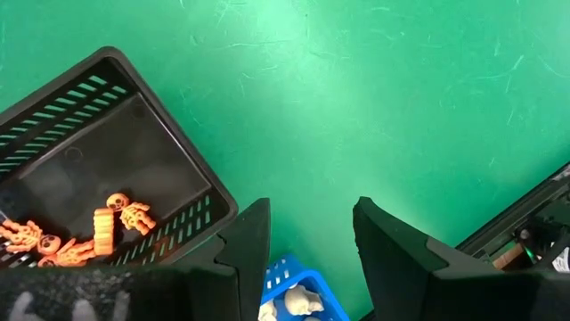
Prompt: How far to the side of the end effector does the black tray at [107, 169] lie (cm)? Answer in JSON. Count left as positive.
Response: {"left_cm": 13.7}

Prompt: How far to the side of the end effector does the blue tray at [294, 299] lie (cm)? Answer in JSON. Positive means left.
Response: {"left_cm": 0.5}

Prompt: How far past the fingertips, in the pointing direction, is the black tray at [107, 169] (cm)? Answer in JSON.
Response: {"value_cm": 8.9}

